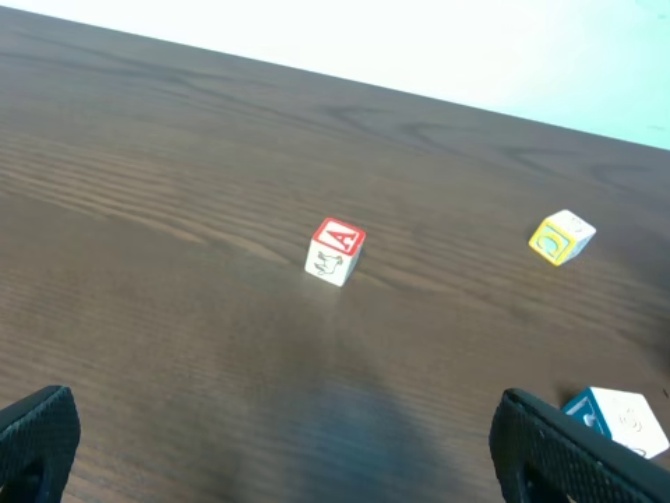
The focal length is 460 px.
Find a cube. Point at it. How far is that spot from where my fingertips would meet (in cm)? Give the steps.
Where the fingertips would meet: pixel (276, 413), depth: about 9.5 cm
Cube: pixel (564, 232), depth: about 35.6 cm
Forward = object depth - fingertip depth = 35.6 - 9.5 = 26.1 cm
Right of the fingertips: about 22.6 cm
Down from the fingertips: about -5.0 cm
Straight-line distance = sqrt(forward^2 + right^2 + down^2) = sqrt(26.1^2 + 22.6^2 + (-5.0)^2) = 34.9 cm
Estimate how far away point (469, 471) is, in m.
0.240
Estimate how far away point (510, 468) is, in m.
0.088
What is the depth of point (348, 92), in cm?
55.2
